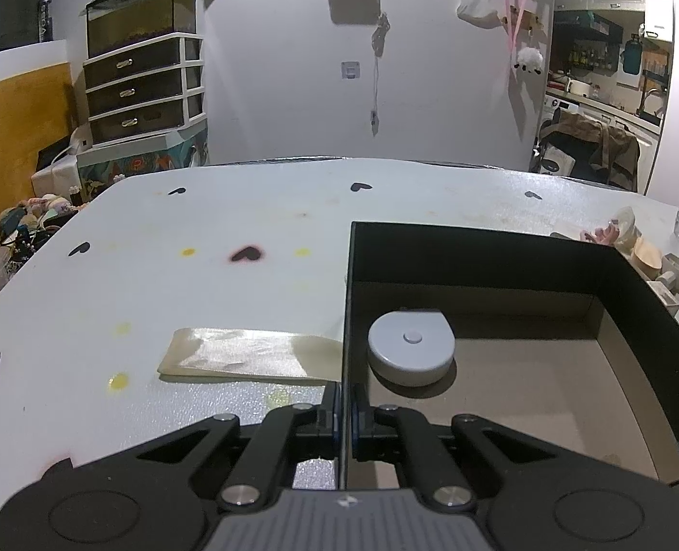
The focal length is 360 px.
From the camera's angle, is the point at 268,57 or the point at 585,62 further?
the point at 585,62

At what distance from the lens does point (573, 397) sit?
0.181 metres

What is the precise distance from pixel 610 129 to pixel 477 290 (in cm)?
123.9

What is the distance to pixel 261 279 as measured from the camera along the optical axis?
28.2cm

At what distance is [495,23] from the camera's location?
84.9cm

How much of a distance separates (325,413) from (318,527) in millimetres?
60

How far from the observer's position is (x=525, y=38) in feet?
2.806

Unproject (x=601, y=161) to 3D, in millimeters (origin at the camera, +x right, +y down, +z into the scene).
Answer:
(923, -433, 981)

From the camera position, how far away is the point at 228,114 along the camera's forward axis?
105.4 cm

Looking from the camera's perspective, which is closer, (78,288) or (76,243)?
(78,288)

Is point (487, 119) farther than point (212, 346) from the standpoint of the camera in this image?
Yes

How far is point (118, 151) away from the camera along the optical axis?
2.649 ft

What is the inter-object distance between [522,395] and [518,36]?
46.32 inches

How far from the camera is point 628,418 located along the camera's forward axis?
0.529 feet

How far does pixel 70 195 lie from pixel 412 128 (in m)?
1.061

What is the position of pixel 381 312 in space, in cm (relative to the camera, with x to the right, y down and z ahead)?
(2.8, 2.4, 23.8)

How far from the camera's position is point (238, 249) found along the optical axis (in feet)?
1.057

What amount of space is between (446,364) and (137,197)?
0.470 m

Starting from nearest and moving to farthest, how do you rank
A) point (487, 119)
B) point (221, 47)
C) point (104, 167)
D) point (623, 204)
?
1. point (623, 204)
2. point (104, 167)
3. point (221, 47)
4. point (487, 119)

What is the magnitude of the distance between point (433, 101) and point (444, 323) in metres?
1.039

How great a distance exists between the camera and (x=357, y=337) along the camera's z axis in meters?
0.222

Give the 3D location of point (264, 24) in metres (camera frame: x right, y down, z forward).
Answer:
(-0.229, -0.779, 0.889)

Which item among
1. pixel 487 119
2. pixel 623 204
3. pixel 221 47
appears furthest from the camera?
pixel 487 119
